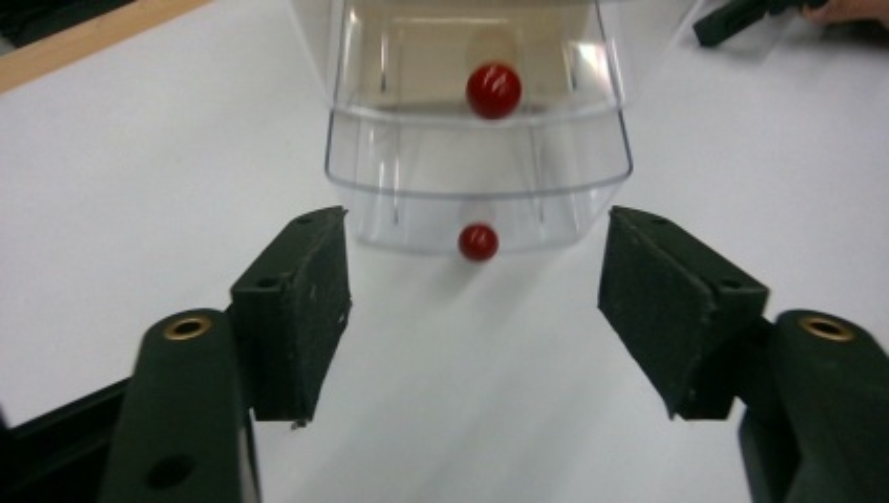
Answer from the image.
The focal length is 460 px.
The red knob at (479, 244) measures 17 millimetres across.
